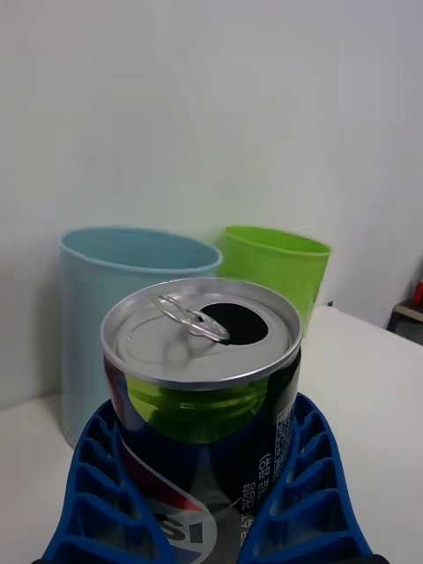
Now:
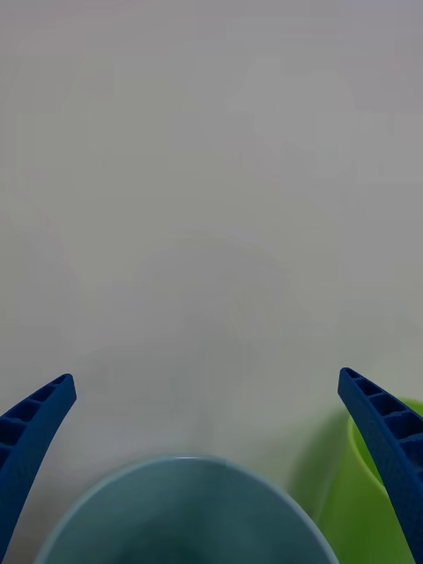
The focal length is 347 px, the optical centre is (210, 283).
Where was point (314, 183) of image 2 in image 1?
[188, 61]
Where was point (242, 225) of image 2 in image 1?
[151, 78]
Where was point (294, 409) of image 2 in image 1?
[191, 219]
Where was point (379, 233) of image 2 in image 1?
[229, 103]
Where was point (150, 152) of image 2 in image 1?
[101, 22]
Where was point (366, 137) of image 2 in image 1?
[214, 39]
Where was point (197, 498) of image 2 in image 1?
[137, 251]
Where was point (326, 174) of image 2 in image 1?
[194, 57]
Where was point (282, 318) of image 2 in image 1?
[178, 147]
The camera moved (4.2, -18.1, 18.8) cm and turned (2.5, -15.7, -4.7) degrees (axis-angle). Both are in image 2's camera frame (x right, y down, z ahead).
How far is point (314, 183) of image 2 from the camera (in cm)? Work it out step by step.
Same point in image 1: (188, 61)
Lens distortion: small
With the camera's turn undone = (188, 61) rotated by (-2.5, 15.7, 4.7) degrees = (301, 79)
Parallax in y = 79 - 183 = -104 px
Pixels from centre = 79 - 283 = -204 px
Depth = (focal length × move down - pixels from centre × move ahead) / parallax = (347 × (-18.1) - (-204) × 18.8) / (-104) = (-6280.7 - (-3835.2)) / (-104) = -2445.5 / (-104) = 23.5 cm
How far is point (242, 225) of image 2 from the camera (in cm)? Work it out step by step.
Same point in image 1: (151, 78)
Lens distortion: small
With the camera's turn undone = (151, 78) rotated by (-2.5, 15.7, 4.7) degrees = (263, 98)
Parallax in y = 98 - 225 = -127 px
Pixels from centre = 98 - 283 = -185 px
Depth = (focal length × move down - pixels from centre × move ahead) / parallax = (347 × (-18.1) - (-185) × 18.8) / (-127) = (-6280.7 - (-3478)) / (-127) = -2802.7 / (-127) = 22.1 cm
